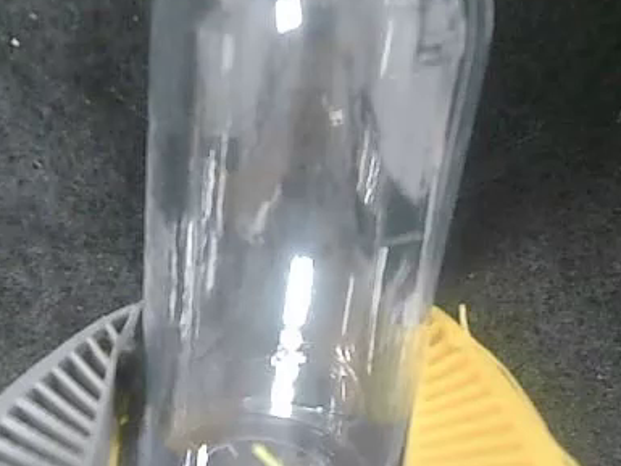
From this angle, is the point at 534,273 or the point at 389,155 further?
the point at 534,273

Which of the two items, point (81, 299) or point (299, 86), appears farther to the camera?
point (81, 299)

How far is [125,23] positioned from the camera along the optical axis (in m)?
0.12

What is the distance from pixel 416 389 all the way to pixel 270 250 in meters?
0.03

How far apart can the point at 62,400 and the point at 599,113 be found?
0.10 meters

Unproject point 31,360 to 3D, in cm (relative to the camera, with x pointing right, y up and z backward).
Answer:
(-5.5, -2.5, -14.2)

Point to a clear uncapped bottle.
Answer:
(305,170)

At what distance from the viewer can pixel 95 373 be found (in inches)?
4.24

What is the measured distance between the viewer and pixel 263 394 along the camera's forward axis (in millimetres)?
102

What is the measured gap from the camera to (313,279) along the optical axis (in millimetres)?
97

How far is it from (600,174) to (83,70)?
9.1cm

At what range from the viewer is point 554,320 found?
14.6cm

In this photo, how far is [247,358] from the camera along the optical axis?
0.10m

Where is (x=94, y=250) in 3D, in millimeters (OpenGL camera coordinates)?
(-40, -3, -133)

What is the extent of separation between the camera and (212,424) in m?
0.10

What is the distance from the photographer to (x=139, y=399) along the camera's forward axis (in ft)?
0.37
